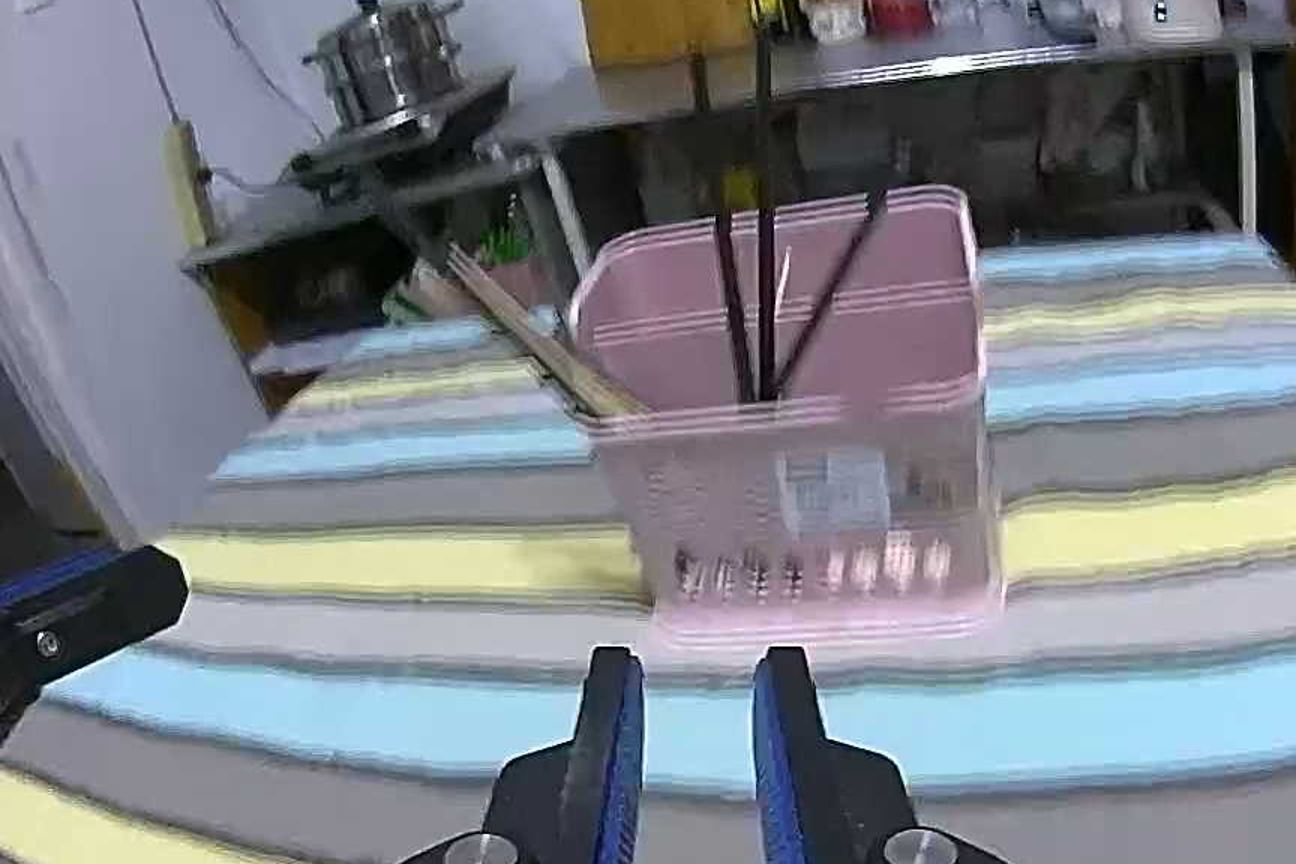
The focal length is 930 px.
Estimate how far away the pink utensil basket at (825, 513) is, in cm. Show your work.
True size ≈ 13.7 cm
Opposite edges: (594, 452), (984, 404)
Size in pixels = sqrt((984 - 594)^2 + (452 - 404)^2) = 393 px
Distance = focal length * true size / size in pixels = 930 * 13.7 / 393 = 32.4 cm
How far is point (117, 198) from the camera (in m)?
1.322
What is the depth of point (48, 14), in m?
1.137
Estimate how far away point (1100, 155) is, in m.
1.387
